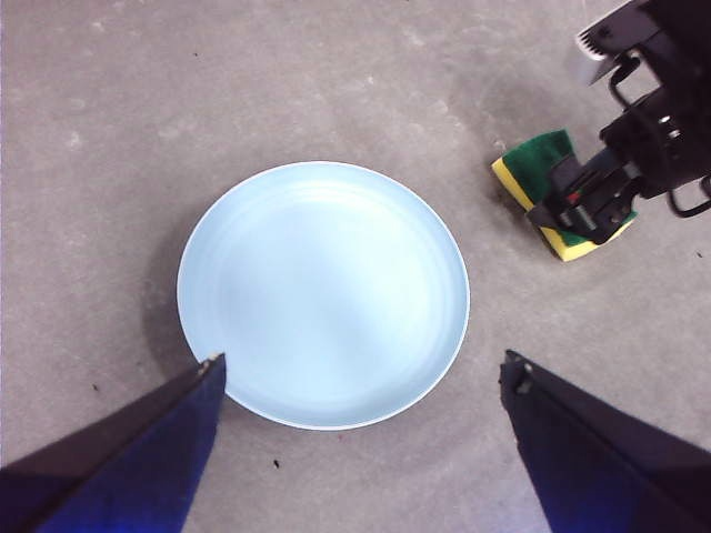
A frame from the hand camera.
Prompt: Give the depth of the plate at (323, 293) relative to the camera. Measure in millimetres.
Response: 370mm

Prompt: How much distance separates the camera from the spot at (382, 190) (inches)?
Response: 15.8in

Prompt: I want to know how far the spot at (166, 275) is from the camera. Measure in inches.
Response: 14.3in

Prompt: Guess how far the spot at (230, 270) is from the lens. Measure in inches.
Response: 14.4in

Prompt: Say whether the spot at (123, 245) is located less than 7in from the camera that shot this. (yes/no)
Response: no

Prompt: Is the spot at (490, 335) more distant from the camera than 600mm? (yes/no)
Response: no

